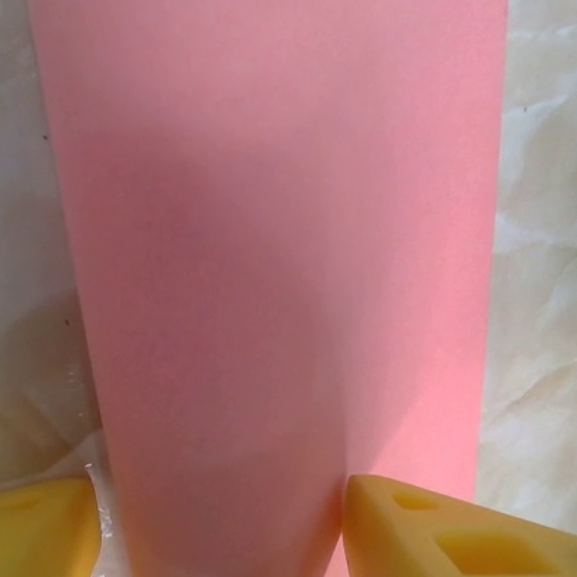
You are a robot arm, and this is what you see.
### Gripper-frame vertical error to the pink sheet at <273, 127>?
5.9 centimetres up

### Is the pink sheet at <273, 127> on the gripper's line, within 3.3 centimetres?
no

